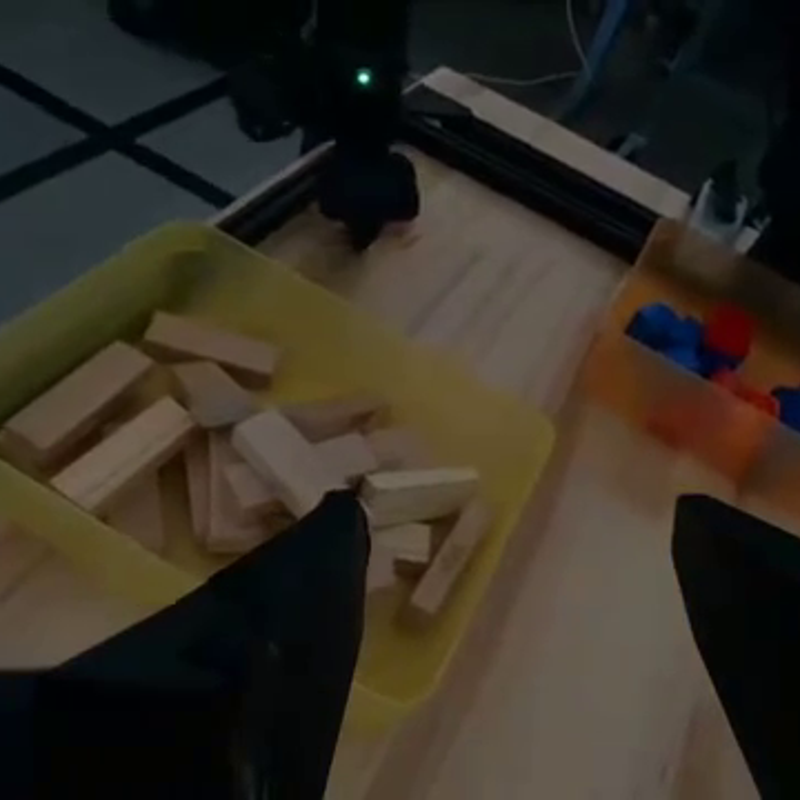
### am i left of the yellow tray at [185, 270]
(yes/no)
No.

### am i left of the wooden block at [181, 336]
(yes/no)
No.

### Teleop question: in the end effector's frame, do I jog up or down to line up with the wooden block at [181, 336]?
Go down.

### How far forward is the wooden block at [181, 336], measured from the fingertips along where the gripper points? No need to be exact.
That'd be 32 cm.

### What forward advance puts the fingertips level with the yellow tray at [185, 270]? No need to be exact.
I'd say 34 cm.

